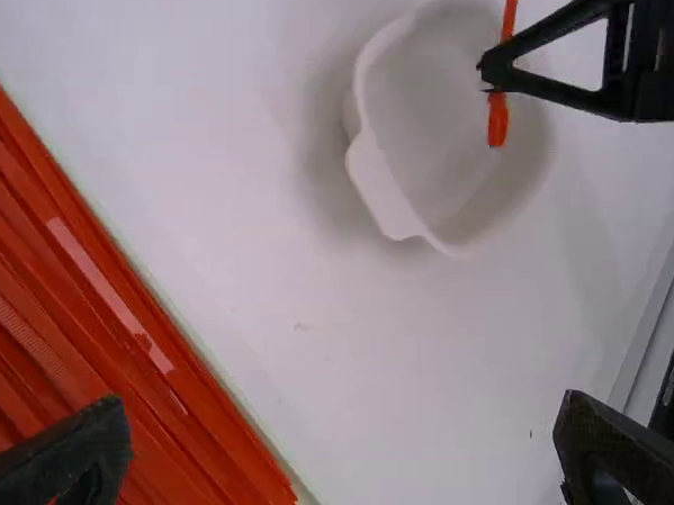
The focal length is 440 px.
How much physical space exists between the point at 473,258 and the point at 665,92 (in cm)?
17.6

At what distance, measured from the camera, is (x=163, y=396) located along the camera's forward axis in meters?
0.187

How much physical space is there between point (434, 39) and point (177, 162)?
21.9 centimetres

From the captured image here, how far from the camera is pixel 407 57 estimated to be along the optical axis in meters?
0.313

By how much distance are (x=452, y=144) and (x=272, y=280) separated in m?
0.185

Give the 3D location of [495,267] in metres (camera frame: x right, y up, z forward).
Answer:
(0.127, -0.012, 0.351)

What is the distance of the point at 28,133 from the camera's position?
16.6 centimetres

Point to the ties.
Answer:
[51, 343]

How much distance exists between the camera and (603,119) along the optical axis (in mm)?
505

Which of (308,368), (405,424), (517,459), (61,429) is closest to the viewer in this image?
(61,429)

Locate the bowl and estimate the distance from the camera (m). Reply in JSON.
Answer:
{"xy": [400, 198], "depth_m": 0.237}

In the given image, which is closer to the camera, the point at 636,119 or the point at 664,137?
the point at 636,119

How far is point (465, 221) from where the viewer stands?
0.317 m

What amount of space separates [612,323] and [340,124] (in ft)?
1.242

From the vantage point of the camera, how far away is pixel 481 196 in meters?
0.338

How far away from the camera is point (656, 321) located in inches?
19.29

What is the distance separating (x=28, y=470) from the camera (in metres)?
0.065

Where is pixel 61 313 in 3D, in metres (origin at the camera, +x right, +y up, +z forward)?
(-0.105, -0.023, 0.166)

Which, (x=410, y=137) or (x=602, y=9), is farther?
(x=410, y=137)
